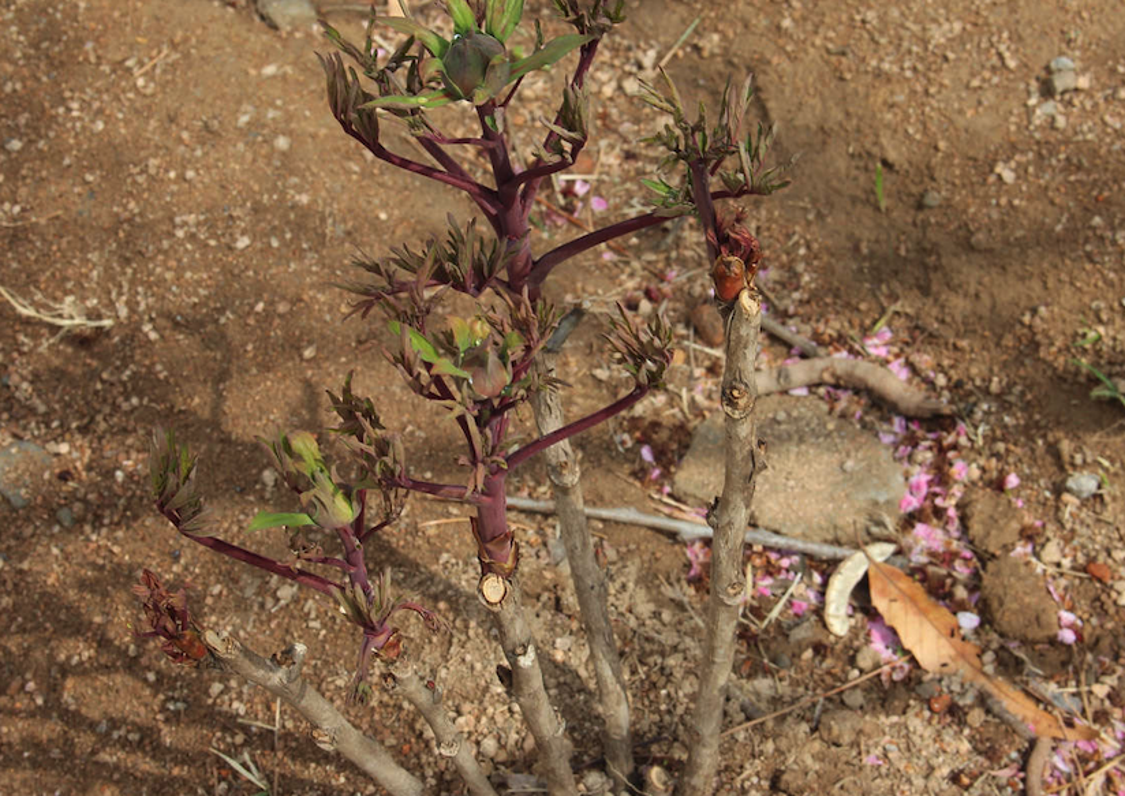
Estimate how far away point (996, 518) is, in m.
2.95
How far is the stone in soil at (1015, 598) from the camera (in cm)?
278.3
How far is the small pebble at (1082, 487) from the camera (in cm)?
295.1
